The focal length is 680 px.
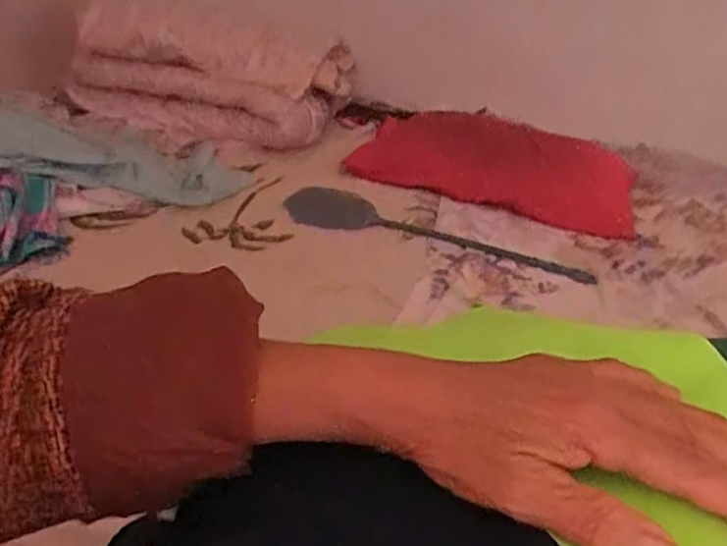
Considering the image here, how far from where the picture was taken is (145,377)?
0.28 metres

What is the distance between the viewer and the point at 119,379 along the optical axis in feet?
0.93

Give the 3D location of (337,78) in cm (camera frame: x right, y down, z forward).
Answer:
(-6.0, -44.1, 155.1)

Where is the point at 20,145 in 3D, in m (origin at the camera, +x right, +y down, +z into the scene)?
(-0.669, -0.248, 1.334)

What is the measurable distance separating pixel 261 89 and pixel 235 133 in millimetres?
287

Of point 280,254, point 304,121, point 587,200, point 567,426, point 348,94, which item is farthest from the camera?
point 348,94

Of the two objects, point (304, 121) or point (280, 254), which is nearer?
point (280, 254)

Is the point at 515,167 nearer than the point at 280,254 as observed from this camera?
No

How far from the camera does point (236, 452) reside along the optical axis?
0.29 m

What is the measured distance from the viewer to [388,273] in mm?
1072

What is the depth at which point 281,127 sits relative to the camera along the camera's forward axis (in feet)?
4.45

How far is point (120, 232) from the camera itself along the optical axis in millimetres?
1077

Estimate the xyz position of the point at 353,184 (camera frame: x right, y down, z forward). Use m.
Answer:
(-0.018, -0.163, 1.253)

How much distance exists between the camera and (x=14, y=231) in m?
0.94

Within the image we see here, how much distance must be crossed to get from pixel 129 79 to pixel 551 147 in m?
0.85

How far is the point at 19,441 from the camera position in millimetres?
275

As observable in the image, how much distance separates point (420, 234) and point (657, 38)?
1.08 metres

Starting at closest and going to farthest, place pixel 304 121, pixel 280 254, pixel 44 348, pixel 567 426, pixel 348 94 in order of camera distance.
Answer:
1. pixel 567 426
2. pixel 44 348
3. pixel 280 254
4. pixel 304 121
5. pixel 348 94

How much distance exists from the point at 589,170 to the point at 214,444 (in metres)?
1.11

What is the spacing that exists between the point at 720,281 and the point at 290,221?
69.0cm

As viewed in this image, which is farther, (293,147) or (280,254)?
(293,147)

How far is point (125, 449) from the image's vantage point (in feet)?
0.92

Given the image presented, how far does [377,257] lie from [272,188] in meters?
0.28
